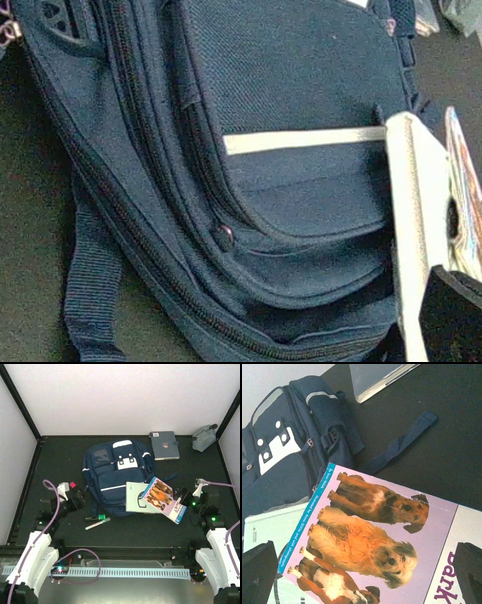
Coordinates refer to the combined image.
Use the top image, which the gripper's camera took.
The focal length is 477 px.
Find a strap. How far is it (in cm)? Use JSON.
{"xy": [92, 309], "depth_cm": 20.7}
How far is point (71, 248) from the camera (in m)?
0.212
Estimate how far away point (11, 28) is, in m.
0.209
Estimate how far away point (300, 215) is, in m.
0.237
